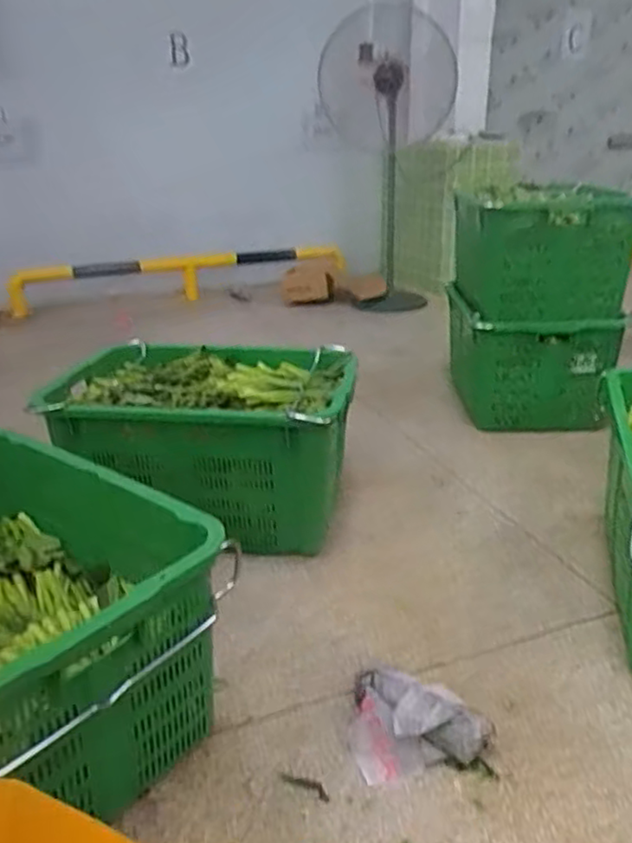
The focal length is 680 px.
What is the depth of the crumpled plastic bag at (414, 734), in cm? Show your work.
Edge pixels: (351, 728), (494, 729)
Actual size ≈ 22.6 cm
Size in the image = √((494 - 351)² + (729 - 728)²) = 143 px
Depth = focal length × actual size / size in the image = 680 × 22.6 / 143 = 107.5 cm
